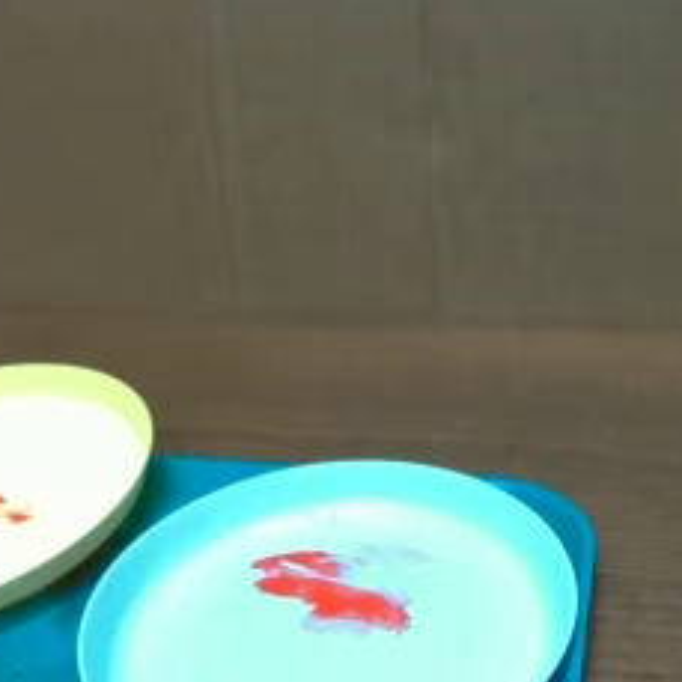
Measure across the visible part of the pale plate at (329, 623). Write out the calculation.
Actual span: about 18.2 cm
Opposite edges: (81, 676), (575, 594)
Apparent span = sqrt((575 - 81)^2 + (676 - 594)^2) = 501 px
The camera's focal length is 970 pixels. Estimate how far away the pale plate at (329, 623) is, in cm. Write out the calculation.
Distance from the camera = focal length * actual span / apparent span = 970 * 18.2 / 501 = 35.2 cm
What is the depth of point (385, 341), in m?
0.64
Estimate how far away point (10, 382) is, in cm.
52.1
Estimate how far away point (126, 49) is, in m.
0.64
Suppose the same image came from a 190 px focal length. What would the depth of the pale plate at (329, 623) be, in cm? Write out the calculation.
Distance from the camera = focal length * actual span / apparent span = 190 * 18.2 / 501 = 6.9 cm
